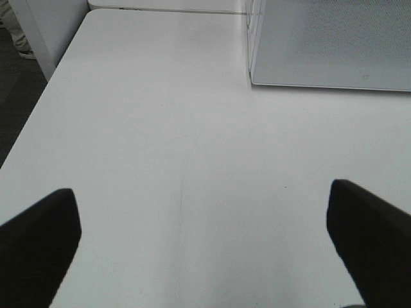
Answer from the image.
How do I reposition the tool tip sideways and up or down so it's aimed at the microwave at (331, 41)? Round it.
The alignment correction needed for the microwave at (331, 41) in the gripper's frame is 19 cm to the right and 4 cm up.
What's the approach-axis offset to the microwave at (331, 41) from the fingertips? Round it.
The approach depth from the fingertips to the microwave at (331, 41) is about 37 cm.
